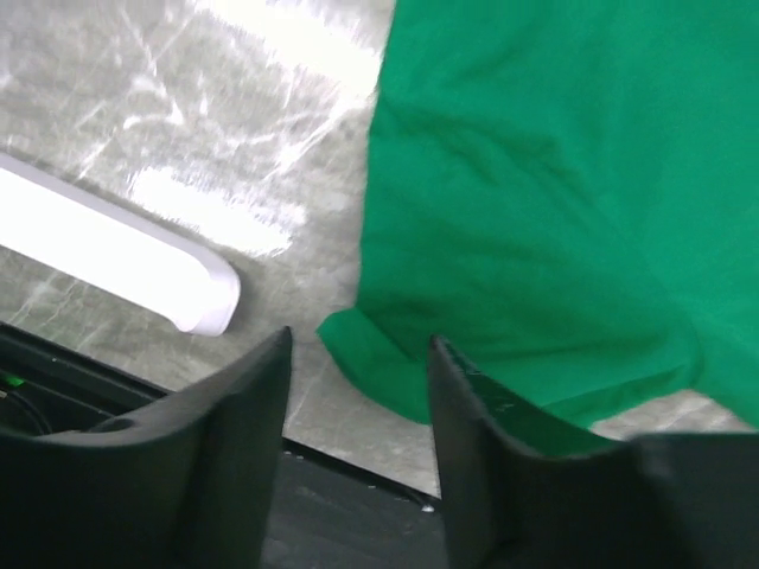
[INFO] the green cloth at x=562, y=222 ahead of fingertips along the gripper's pointing direction (centimeters): 7.5
[INFO] the green cloth left-right relation to gripper: right
